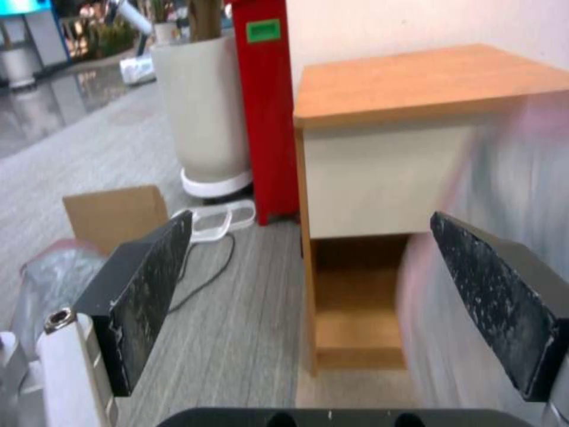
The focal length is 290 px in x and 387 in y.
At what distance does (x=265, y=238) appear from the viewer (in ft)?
3.350

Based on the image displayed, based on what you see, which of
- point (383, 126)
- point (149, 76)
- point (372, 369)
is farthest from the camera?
point (149, 76)

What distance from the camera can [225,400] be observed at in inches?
24.50

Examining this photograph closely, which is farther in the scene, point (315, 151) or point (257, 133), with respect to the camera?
point (257, 133)

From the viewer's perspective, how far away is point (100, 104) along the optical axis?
9.975 feet

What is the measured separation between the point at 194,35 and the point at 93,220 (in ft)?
1.948

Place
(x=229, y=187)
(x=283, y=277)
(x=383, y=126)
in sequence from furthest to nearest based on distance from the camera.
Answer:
1. (x=229, y=187)
2. (x=283, y=277)
3. (x=383, y=126)

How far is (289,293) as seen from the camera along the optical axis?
823mm

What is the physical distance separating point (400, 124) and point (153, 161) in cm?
157.9

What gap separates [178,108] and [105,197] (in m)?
0.331

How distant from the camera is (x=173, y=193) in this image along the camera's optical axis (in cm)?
135.3

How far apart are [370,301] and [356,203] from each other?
0.917 feet

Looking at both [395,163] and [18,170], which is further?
[18,170]

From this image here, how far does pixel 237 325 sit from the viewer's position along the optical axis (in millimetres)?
762

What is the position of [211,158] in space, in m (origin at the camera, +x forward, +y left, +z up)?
(1.089, 0.273, 0.155)

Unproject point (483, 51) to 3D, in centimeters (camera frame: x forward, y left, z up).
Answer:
(58.3, -40.4, 24.7)

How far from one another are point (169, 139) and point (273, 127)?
123.8cm

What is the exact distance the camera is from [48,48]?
4868 mm

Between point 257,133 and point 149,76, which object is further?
point 149,76

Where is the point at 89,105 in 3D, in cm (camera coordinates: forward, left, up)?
(305.3, 207.0, 86.4)

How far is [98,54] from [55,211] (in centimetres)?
525.1

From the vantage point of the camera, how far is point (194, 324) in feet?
2.566

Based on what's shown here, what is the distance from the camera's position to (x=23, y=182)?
5.501 ft
